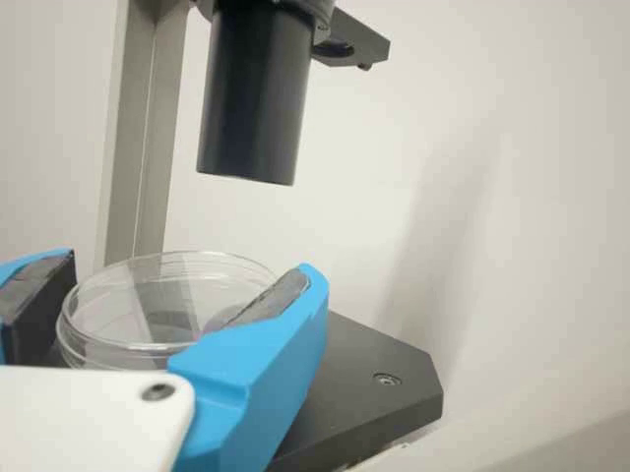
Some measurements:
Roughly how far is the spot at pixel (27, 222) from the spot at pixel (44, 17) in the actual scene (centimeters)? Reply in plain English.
The distance of the spot at pixel (27, 222) from the spot at pixel (44, 17) is about 34.3 centimeters.
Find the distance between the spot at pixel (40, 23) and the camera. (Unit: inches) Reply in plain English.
The range from the camera to the spot at pixel (40, 23) is 26.7 inches.
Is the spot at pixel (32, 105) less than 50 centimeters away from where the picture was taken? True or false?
False
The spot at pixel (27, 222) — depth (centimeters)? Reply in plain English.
Along the camera's viewing axis, the spot at pixel (27, 222) is 76.8 centimeters out.
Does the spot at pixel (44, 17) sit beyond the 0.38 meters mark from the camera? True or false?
True
